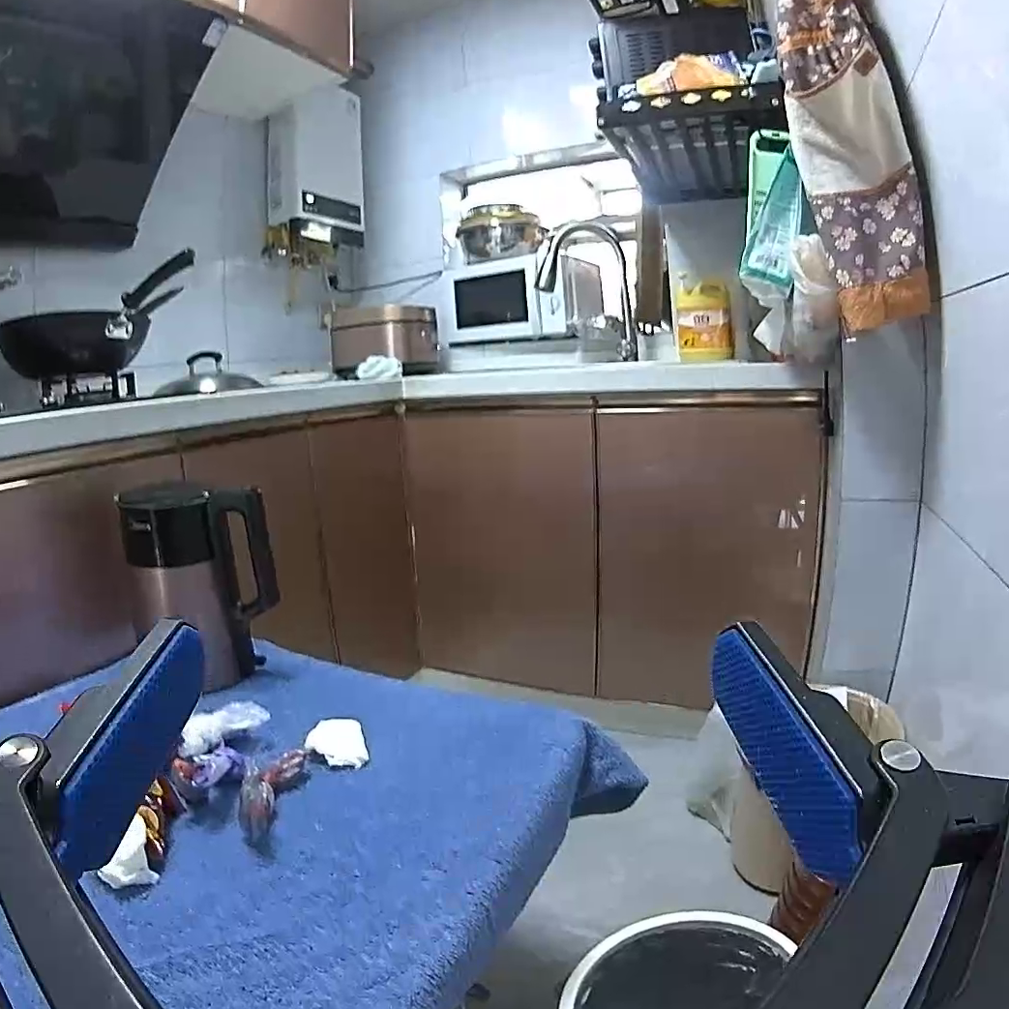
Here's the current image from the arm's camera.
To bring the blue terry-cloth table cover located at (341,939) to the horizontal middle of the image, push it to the right.
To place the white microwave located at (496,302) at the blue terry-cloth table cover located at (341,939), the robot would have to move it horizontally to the left in the image.
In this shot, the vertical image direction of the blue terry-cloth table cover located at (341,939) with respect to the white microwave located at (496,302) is down.
